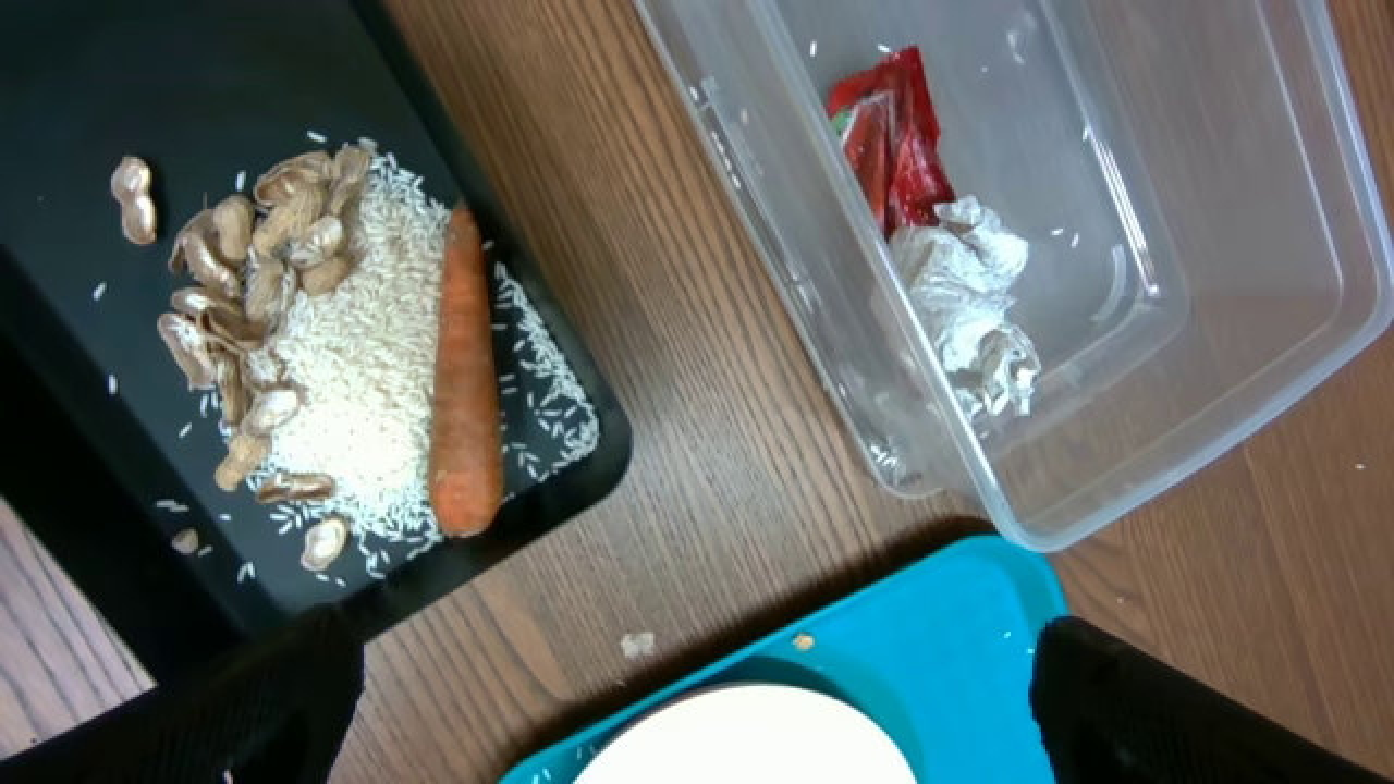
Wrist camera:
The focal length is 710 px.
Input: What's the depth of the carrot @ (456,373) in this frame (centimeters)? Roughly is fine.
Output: ~27 cm
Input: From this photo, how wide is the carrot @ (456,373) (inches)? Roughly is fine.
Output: ~1 in
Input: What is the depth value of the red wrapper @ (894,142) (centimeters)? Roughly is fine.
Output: ~29 cm
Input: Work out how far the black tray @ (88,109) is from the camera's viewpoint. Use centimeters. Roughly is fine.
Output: ~25 cm
